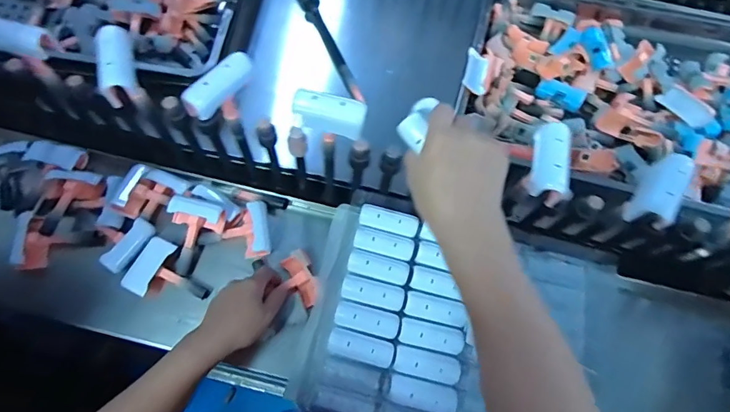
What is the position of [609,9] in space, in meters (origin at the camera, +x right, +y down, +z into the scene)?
(0.454, -0.365, 0.812)

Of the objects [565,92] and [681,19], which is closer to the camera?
[565,92]

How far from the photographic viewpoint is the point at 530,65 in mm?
751

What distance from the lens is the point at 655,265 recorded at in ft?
2.23

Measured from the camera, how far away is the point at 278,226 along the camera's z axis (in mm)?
659

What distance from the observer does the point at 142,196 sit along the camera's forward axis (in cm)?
61.8

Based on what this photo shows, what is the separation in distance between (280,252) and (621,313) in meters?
0.54

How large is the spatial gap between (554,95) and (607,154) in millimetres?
143

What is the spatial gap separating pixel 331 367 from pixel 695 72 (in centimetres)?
72.9

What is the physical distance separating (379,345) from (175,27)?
59.7 centimetres

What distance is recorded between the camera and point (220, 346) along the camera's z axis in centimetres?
47.1

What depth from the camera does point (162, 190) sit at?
63.7 centimetres

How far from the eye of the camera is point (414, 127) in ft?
1.32

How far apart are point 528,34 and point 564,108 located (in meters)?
0.16

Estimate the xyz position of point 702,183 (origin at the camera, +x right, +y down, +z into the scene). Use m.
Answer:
(0.503, -0.035, 0.664)

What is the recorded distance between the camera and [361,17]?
1071 millimetres

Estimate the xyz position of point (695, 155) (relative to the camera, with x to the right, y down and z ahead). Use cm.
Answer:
(49.1, -7.5, 65.9)

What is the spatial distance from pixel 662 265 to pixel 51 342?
0.97 m

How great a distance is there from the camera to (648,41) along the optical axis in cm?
73.6

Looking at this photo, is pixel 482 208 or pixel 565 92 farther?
pixel 565 92

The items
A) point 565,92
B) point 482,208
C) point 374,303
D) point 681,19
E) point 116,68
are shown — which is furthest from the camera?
point 681,19

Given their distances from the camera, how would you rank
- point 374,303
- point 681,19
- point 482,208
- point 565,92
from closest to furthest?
point 482,208 < point 374,303 < point 565,92 < point 681,19

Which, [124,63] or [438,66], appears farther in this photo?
[438,66]
